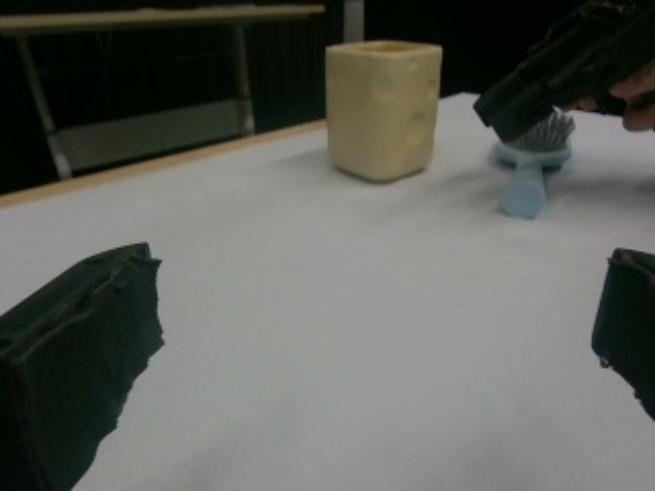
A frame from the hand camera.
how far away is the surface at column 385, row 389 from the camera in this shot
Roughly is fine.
196 millimeters.
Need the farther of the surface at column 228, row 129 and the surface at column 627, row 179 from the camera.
The surface at column 228, row 129.
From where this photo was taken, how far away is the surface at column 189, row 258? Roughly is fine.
300 millimeters.
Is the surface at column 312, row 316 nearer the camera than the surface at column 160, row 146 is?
Yes.
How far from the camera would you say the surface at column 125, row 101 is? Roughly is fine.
1836 millimeters.
